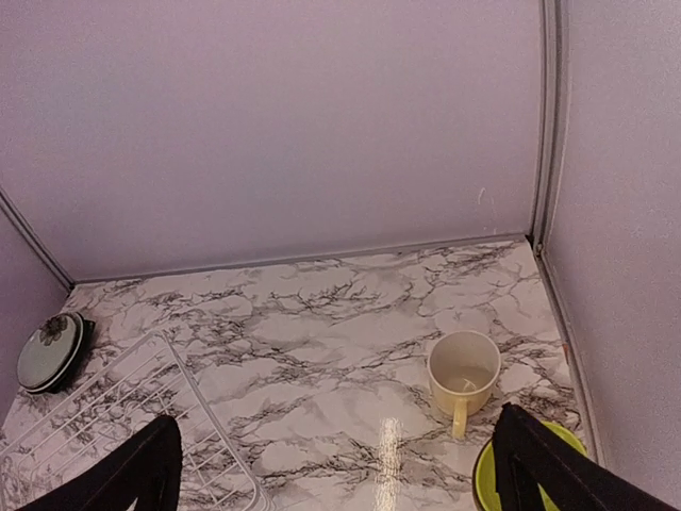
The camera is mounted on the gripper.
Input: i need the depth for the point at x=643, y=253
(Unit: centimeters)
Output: roughly 28.6 cm
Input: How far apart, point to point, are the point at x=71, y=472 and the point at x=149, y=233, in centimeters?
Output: roughly 51.0 cm
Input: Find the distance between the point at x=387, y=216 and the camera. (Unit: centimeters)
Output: roughly 63.0 cm
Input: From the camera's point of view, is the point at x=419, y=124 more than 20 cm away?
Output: yep
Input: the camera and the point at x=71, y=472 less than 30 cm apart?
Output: nope
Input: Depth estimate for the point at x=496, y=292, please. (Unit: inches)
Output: roughly 21.0 in
